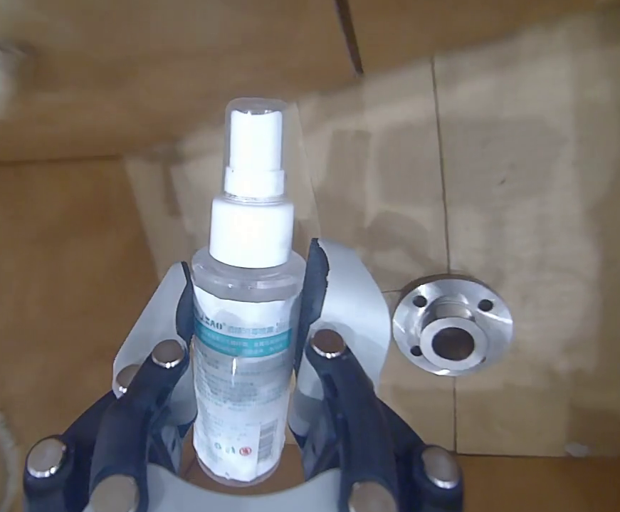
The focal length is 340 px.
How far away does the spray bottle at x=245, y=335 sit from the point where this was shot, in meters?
~0.10 meters
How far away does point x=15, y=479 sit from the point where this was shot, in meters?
~0.11 meters
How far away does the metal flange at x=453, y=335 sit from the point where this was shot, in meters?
~0.18 meters
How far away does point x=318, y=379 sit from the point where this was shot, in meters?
~0.08 meters
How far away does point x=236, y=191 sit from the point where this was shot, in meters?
~0.09 meters
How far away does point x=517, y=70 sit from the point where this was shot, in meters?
~0.16 meters
